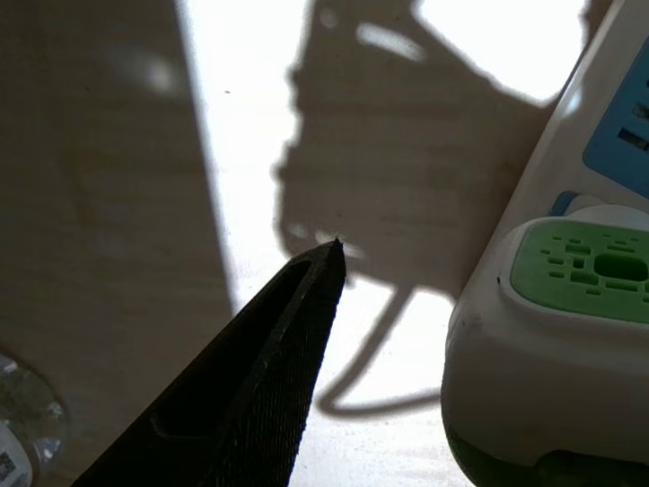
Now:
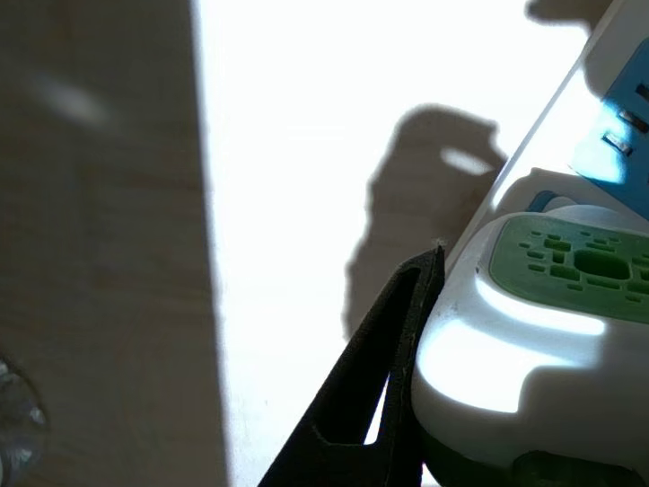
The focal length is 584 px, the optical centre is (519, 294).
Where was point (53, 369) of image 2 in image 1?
[66, 363]
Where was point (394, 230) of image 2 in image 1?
[420, 205]
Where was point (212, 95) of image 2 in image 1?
[205, 68]
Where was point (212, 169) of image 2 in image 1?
[213, 149]
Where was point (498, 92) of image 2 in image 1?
[529, 52]
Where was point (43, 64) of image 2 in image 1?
[5, 39]
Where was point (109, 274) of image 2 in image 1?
[112, 265]
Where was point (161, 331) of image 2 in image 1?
[175, 319]
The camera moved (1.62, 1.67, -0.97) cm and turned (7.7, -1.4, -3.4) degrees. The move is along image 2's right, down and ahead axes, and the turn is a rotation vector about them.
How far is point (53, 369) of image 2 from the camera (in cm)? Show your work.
Same point in image 1: (66, 363)
Lens distortion: too large to triangulate
Depth ≈ 24.3 cm
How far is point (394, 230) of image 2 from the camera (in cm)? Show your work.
Same point in image 1: (420, 205)
Lens distortion: small
Corrected for the turn = (420, 205) rotated by (-7.7, 1.4, 3.4) degrees = (439, 279)
Disparity in y = 279 - 230 = 49 px
Pixels from centre = 279 - 294 = -15 px
Depth = (focal length · move down - pixels from centre · move ahead) / disparity = (584 · 1.67 - (-15) · (-0.97)) / 49 = (975.28 - 14.55) / 49 = 960.73 / 49 = 19.6 cm
